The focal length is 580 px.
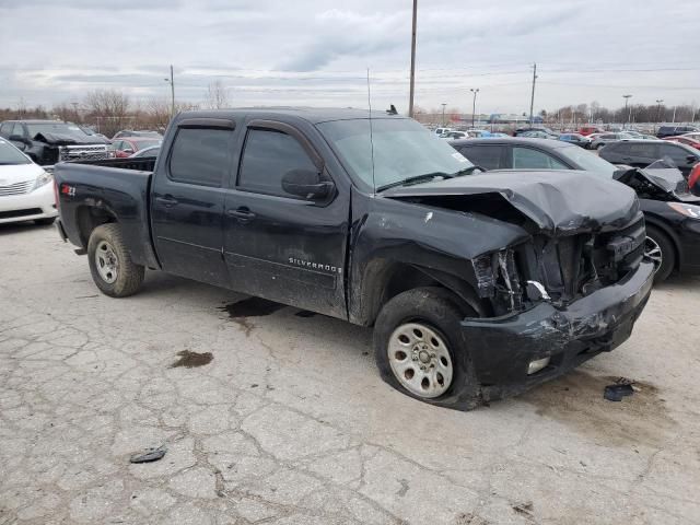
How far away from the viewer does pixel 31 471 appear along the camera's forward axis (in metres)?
3.09

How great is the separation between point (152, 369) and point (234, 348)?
0.68m

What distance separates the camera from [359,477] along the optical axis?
3.02 m

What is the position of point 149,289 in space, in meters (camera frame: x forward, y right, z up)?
(6.48, -2.25, -0.30)

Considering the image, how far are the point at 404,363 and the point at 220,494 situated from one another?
1.49 meters

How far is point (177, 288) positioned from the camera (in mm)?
6520

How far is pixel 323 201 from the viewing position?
13.5 feet

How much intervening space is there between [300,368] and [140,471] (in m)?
1.54

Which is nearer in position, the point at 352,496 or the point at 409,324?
the point at 352,496

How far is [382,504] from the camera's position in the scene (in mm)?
2811

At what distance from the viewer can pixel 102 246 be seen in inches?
241

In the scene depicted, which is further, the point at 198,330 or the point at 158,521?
the point at 198,330

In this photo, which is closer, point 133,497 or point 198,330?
point 133,497

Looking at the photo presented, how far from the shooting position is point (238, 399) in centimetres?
388

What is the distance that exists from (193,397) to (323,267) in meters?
1.27

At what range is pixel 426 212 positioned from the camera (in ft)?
11.8

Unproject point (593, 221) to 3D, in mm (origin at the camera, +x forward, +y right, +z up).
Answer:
(3613, 1524, 257)

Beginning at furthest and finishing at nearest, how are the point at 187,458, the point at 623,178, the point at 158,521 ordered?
the point at 623,178, the point at 187,458, the point at 158,521

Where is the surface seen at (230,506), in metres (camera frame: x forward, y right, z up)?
(2.80, -0.58, -1.19)

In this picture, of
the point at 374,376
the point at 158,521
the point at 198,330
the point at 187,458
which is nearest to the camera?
the point at 158,521

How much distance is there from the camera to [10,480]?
3.02 m

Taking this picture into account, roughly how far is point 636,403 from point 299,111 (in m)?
3.29

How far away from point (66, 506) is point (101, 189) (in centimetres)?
374
